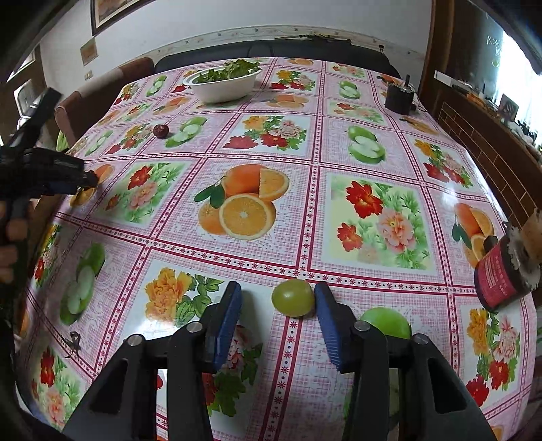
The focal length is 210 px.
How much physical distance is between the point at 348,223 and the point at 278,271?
69mm

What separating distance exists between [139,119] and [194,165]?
0.282 m

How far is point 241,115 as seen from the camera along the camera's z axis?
27.8 centimetres

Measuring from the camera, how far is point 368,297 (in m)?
0.124

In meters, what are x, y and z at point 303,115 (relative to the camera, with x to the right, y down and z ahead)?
(0.040, -0.173, 0.272)

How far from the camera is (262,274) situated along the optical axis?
5.36 inches

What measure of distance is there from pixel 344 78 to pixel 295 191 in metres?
0.408

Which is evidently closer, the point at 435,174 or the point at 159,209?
the point at 159,209

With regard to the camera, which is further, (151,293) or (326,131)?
(326,131)

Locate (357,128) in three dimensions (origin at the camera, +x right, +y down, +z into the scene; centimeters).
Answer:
(11.5, -14.9, 25.4)

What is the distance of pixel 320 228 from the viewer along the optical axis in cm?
15.8

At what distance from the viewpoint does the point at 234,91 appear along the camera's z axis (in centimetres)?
29.5

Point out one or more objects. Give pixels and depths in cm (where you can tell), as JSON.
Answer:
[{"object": "dark red jar", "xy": [501, 271]}, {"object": "small black container", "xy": [400, 98], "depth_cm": 29.2}, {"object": "green grape", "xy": [292, 298], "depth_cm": 10.9}]

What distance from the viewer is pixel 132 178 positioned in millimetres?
205

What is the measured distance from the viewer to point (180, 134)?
25.6 centimetres

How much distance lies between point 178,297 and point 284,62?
0.540 metres

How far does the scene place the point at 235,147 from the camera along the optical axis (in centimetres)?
22.6
